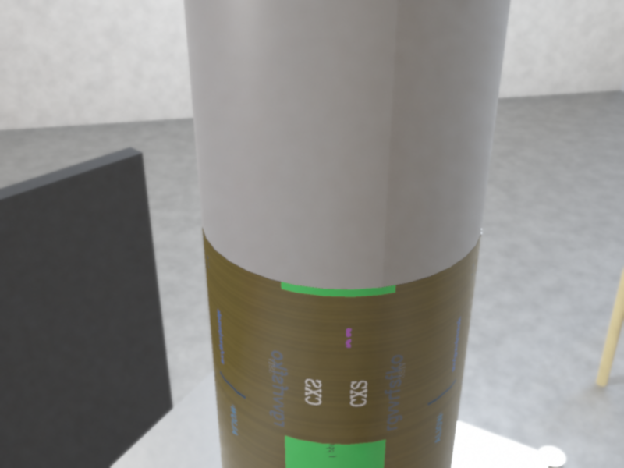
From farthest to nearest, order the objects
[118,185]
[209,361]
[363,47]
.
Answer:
[209,361] → [118,185] → [363,47]

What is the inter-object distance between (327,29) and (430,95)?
30 millimetres

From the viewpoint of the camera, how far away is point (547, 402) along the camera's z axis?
1.880 metres

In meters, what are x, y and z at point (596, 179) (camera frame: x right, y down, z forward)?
(1.154, -0.223, 3.030)

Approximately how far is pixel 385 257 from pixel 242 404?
0.075 meters

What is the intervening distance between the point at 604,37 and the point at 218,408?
13.256 feet

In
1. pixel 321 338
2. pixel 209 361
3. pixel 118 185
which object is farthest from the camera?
pixel 209 361

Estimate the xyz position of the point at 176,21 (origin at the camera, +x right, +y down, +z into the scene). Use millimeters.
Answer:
(-618, -971, 3410)

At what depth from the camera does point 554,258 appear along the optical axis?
8.161 ft

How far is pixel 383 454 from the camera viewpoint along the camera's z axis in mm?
231

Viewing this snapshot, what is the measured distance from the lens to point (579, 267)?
2.440m

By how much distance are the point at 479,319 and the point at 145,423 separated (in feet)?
4.991

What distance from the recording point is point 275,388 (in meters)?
0.222

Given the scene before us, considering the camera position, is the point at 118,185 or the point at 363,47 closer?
the point at 363,47

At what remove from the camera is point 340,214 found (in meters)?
0.188

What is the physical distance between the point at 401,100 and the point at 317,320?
0.066 m

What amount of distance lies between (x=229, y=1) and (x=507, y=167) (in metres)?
3.083

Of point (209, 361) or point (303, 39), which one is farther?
point (209, 361)

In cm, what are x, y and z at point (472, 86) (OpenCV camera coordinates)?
(4.0, -3.6, 18.4)

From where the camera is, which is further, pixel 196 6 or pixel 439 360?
pixel 439 360

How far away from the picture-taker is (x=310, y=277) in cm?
19.9

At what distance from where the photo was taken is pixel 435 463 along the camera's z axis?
25.0cm

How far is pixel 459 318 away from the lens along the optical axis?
0.226 meters
